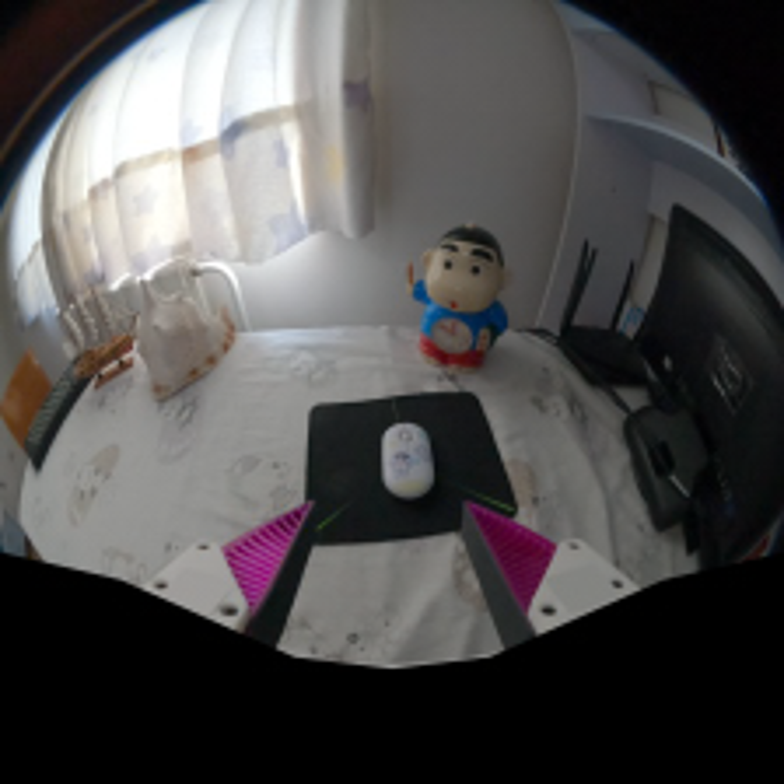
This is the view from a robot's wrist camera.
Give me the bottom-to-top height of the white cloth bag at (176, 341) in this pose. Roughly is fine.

It stands 0.14 meters high.

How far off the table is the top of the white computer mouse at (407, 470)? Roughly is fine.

Its top is 0.03 meters up.

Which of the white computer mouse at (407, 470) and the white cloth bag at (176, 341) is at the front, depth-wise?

Pretty sure it's the white computer mouse.

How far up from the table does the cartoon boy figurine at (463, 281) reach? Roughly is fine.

It stands 0.21 meters high.

